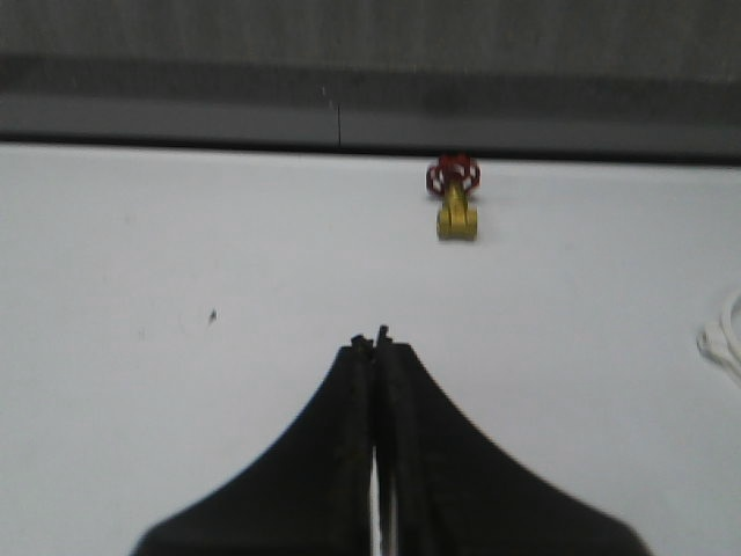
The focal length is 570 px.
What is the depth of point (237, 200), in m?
0.548
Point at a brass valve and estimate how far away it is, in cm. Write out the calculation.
Location: (454, 176)
Edge pixels: (453, 156), (453, 238)
Apparent size = 238 - 156 = 82 px
True size ≈ 7.7 cm
Depth = focal length * true size / apparent size = 570 * 7.7 / 82 = 53.5 cm
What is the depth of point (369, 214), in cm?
53.6
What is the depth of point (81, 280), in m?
0.460
